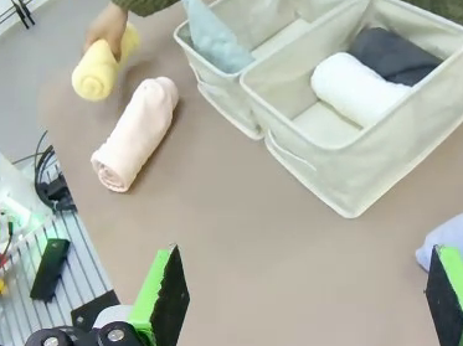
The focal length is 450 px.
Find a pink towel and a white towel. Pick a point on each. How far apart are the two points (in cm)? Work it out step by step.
Pink towel: pixel (143, 124), depth ≈ 74.9 cm
White towel: pixel (353, 88), depth ≈ 66.9 cm
Difference across the image ≈ 35.3 cm
Depth difference = 74.9 - 66.9 = 8.0 cm
Total distance = sqrt(difference across the image^2 + depth difference^2) = sqrt(35.3^2 + 8.0^2) = 36.2 cm
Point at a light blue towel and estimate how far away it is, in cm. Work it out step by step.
Position in the image: (215, 41)
Opposite edges: (195, 48), (222, 21)
Apparent size = sqrt((222 - 195)^2 + (48 - 21)^2) = 38 px
Physical size ≈ 6.7 cm
Distance = focal length * physical size / apparent size = 450 * 6.7 / 38 = 79.3 cm
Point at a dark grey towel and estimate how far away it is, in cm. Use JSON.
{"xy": [380, 50], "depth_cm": 70.0}
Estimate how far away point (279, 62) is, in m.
0.674
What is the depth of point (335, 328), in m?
0.520
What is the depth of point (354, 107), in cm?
67.2
